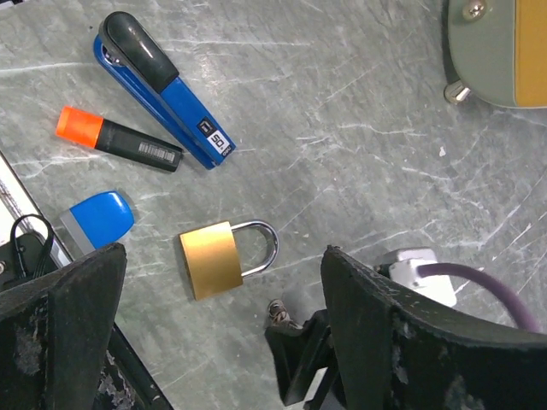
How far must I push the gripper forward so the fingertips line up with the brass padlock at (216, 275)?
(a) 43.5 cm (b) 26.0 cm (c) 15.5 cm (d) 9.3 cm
(d) 9.3 cm
